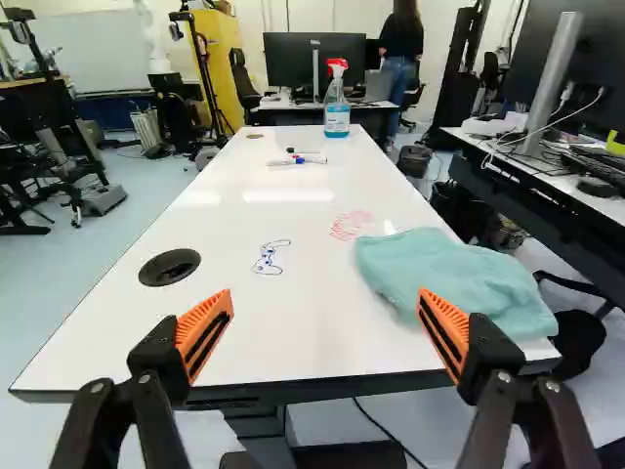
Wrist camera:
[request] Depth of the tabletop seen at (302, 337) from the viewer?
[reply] Roughly 270 millimeters.
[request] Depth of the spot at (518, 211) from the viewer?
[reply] Roughly 764 millimeters.
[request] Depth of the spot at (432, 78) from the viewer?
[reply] Roughly 4439 millimeters.
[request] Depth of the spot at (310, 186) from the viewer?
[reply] Roughly 610 millimeters.
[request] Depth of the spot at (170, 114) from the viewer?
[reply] Roughly 3043 millimeters.
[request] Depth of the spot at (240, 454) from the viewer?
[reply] Roughly 739 millimeters.
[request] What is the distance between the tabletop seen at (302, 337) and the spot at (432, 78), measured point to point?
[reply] Around 5740 millimeters, point to point.
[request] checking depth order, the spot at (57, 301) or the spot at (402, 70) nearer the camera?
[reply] That's the spot at (57, 301).
